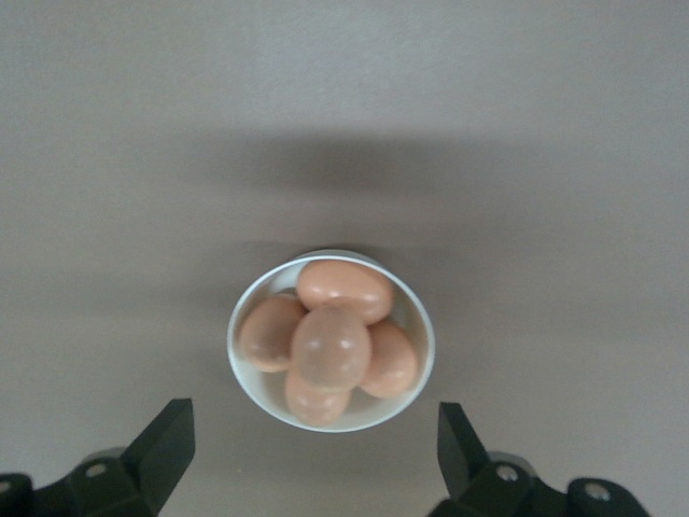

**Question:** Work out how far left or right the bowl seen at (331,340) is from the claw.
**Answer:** Right: 0.3 centimeters.

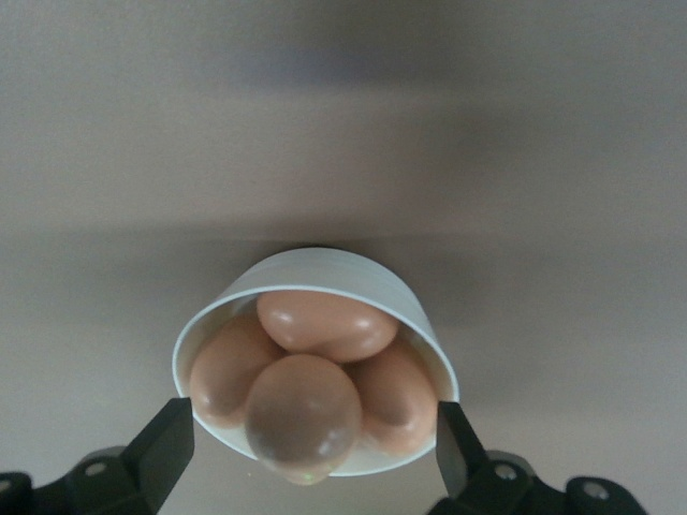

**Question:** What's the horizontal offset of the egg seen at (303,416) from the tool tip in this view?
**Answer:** Left: 0.4 centimeters.

